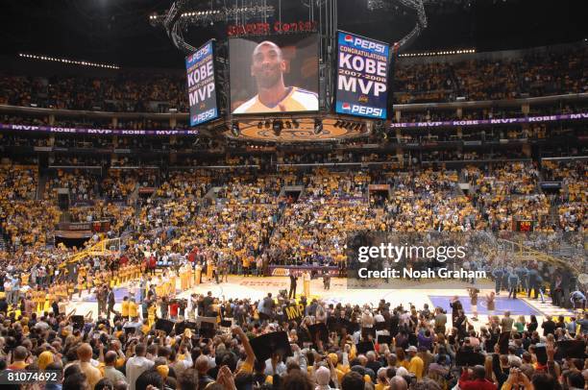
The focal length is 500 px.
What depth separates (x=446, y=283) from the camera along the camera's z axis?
77.0 feet

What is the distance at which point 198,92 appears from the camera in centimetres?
2067

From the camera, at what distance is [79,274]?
27234 millimetres

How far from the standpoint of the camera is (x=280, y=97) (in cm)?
1869

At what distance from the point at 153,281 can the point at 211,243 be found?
836 cm

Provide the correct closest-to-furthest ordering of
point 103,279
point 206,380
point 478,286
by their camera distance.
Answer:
point 206,380, point 478,286, point 103,279

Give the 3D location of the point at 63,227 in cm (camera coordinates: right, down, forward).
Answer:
(-1783, 249, 3903)

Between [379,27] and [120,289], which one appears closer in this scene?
[120,289]

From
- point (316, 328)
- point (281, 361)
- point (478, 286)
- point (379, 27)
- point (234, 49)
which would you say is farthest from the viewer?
point (379, 27)

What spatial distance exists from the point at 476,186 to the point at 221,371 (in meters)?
39.2

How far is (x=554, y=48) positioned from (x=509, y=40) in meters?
4.45

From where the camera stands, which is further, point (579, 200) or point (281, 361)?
point (579, 200)

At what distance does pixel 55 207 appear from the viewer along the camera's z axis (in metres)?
41.5

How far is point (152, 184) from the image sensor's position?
4728 centimetres

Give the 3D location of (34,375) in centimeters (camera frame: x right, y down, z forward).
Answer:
(-288, 199, 557)

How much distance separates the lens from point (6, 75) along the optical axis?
48156 mm

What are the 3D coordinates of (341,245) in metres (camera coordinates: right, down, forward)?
(3.09, 3.28, 32.72)

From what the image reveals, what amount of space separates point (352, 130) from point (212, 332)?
12977mm

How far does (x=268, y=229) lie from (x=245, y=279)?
631 centimetres

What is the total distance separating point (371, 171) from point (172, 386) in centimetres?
4000

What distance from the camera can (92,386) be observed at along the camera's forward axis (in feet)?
23.0

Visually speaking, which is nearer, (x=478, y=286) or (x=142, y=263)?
(x=478, y=286)

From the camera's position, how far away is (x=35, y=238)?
3678 cm
